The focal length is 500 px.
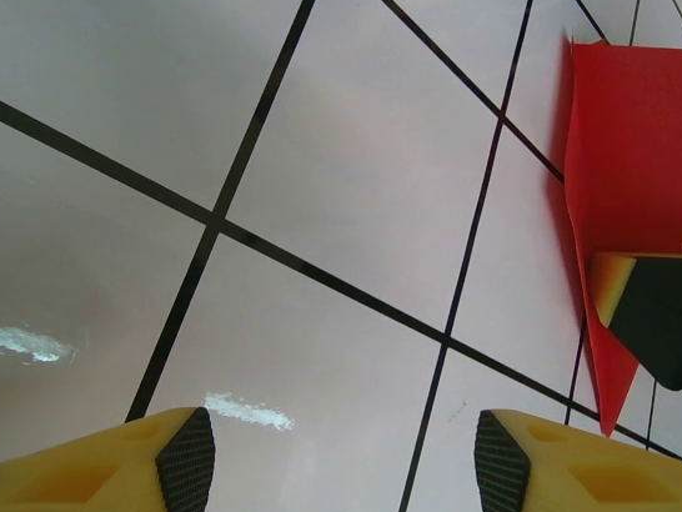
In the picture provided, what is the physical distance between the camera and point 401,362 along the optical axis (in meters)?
0.170

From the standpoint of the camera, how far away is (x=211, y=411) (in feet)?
0.418

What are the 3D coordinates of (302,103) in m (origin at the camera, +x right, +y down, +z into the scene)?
(-0.011, -0.046, 0.148)

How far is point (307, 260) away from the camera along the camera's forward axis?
14.8 centimetres

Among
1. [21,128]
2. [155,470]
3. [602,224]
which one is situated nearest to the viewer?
[155,470]

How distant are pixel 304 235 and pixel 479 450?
0.078 meters

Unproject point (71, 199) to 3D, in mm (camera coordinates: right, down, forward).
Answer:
(-60, -13, 109)

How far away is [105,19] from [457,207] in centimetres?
13.3

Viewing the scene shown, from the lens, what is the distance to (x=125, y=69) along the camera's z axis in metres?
0.117

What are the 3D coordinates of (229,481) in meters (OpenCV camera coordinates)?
(-0.029, 0.059, 0.130)

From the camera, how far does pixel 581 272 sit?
0.243 metres

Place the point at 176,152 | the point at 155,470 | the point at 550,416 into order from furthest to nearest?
1. the point at 550,416
2. the point at 176,152
3. the point at 155,470

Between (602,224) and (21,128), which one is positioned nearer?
(21,128)

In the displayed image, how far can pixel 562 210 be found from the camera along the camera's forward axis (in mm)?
242

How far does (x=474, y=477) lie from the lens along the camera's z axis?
19.3cm

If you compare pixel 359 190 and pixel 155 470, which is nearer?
pixel 155 470

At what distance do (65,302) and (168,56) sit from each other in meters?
0.065

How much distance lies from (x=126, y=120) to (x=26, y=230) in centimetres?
3.4

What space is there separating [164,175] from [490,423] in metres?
0.093

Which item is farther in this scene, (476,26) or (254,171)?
(476,26)

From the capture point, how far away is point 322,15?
154 millimetres

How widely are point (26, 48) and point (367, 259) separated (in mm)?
106

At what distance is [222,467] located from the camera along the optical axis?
0.129m
